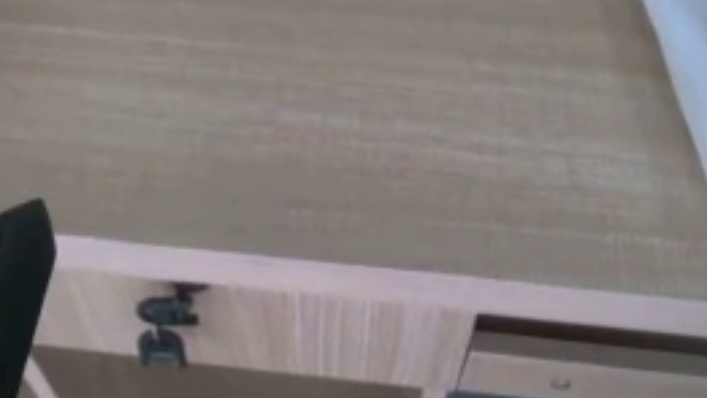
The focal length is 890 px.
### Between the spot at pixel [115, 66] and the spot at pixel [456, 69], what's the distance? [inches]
Straight line: 6.7 inches.

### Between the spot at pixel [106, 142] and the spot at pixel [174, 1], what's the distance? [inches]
Straight line: 4.0 inches.

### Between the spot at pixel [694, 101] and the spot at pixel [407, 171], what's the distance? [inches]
Straight line: 5.0 inches.

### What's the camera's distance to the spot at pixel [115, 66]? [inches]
Its depth is about 17.5 inches.

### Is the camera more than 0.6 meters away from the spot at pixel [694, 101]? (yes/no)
No.

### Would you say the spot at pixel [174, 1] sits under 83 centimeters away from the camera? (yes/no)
Yes.

